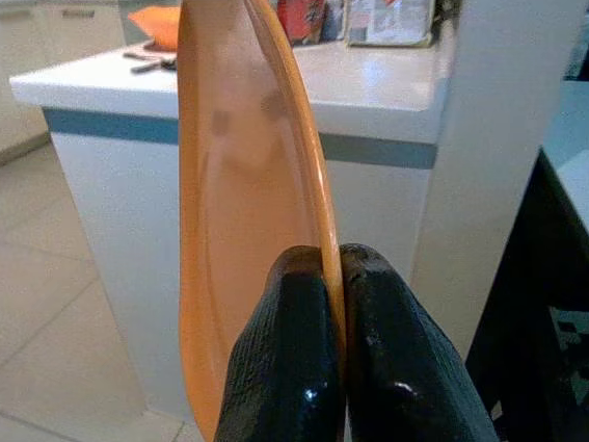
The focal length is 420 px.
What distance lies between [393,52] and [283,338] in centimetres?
70.8

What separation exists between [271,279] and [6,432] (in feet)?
3.784

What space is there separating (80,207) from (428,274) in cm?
54.7

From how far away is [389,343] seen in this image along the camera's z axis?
6.3 centimetres

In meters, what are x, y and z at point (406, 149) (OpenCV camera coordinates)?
(0.120, -0.077, 0.452)

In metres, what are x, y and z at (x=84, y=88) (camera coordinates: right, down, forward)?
(-0.270, -0.170, 0.541)

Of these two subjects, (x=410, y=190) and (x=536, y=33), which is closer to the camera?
(x=536, y=33)

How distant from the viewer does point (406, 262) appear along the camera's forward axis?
1.750 feet

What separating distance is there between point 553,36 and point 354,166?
219mm

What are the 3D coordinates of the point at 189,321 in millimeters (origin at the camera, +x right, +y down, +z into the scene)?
(-63, 61, 253)

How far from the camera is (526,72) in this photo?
36.7 centimetres

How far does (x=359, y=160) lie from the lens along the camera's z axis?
0.480m

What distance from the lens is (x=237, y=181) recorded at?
19.4cm

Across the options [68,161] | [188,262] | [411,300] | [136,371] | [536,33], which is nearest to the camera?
[411,300]

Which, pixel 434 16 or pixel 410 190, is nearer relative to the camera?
pixel 410 190

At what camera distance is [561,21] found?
33.9cm

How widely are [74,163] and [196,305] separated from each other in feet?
1.619

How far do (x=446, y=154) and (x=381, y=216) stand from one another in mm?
112

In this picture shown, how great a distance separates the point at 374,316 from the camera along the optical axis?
6.7cm

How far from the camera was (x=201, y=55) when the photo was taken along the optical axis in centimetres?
21.0

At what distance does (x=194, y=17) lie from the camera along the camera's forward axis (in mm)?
197

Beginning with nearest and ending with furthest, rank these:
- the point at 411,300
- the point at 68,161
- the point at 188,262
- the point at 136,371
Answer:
the point at 411,300
the point at 188,262
the point at 68,161
the point at 136,371

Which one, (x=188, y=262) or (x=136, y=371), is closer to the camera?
(x=188, y=262)
